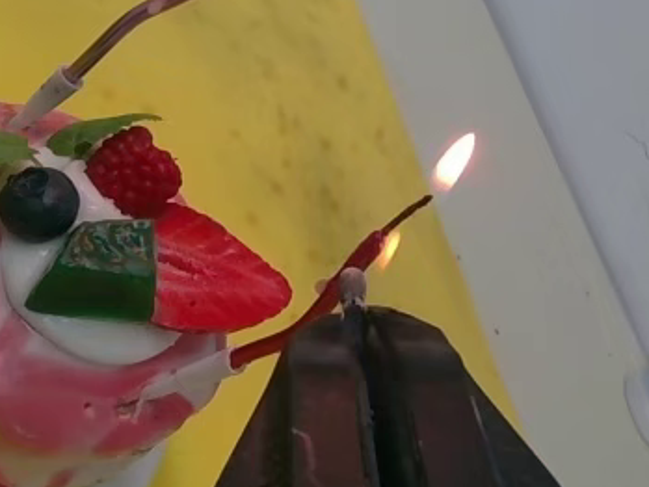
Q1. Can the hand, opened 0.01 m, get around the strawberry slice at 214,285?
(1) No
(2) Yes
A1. (1) No

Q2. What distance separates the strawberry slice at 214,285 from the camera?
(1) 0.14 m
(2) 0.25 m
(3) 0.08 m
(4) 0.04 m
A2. (1) 0.14 m

